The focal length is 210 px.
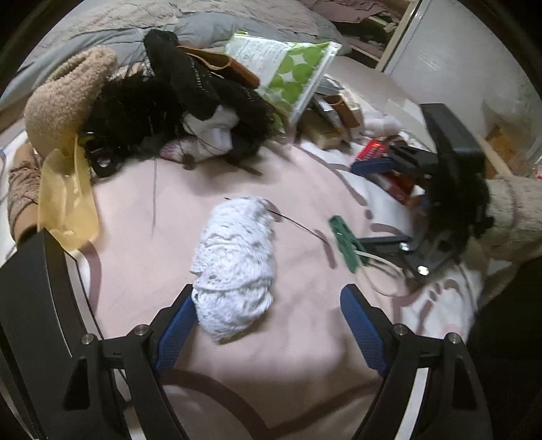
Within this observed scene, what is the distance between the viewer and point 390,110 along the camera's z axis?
0.42m

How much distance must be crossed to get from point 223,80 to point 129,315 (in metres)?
0.18

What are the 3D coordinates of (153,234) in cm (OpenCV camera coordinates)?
(-8.3, 0.1, 13.3)

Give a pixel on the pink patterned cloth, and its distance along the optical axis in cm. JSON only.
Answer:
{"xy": [305, 365], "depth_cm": 10.9}

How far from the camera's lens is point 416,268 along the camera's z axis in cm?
13.6

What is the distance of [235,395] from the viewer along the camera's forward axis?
9.2cm

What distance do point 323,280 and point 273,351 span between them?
62 millimetres

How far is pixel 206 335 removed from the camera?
0.11m

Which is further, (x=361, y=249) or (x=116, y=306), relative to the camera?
(x=361, y=249)

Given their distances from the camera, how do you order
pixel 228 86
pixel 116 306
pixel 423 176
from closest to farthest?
pixel 116 306
pixel 228 86
pixel 423 176

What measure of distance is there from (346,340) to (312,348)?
0.086 feet

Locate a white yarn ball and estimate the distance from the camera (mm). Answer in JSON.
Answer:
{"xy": [234, 270], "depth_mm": 107}

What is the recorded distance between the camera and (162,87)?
128 mm

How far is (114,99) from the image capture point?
0.389 ft

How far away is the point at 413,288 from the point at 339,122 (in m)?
0.20

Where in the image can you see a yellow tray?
[64,200]

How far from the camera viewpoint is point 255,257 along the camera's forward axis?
0.379ft

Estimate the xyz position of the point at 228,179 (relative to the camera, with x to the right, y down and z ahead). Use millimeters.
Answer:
(-35, -45, 175)

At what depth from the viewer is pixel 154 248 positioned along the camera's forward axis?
128 mm

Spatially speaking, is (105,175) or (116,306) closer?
(116,306)
